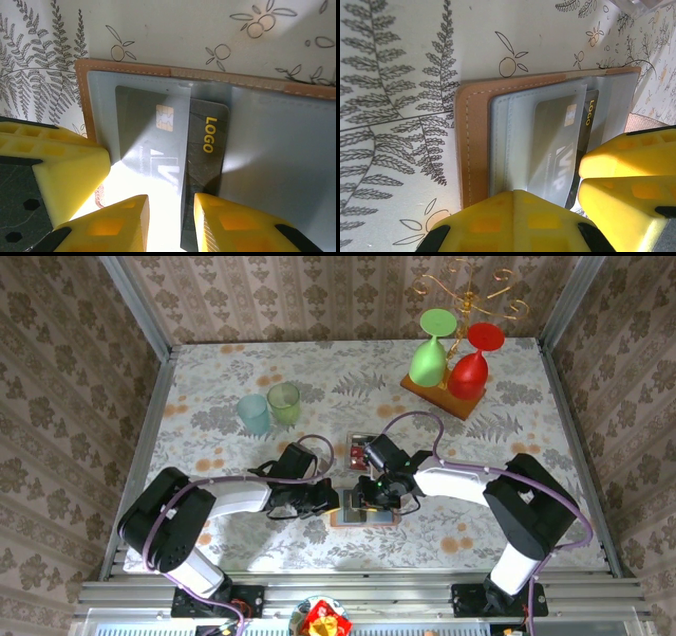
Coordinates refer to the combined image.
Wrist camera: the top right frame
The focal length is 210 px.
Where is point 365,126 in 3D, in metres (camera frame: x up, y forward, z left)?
(0.000, 0.054, 0.039)

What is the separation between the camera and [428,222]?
7.8 cm

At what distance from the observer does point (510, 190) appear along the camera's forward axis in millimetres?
93

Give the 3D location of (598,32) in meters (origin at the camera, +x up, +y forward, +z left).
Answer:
(0.053, 0.115, -0.050)

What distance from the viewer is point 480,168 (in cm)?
8.1

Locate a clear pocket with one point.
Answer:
(555, 141)

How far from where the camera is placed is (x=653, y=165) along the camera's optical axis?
0.11m

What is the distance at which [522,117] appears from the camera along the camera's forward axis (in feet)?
0.27

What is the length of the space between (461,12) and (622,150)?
11.0 cm

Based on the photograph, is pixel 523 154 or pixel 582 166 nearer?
pixel 523 154

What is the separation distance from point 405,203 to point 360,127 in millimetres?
31

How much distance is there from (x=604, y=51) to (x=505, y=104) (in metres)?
0.09

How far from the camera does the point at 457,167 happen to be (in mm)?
78

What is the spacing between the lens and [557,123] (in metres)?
0.10

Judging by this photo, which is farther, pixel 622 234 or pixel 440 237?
pixel 622 234

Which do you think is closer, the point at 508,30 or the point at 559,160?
the point at 508,30

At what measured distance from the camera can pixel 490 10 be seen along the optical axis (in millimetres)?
68
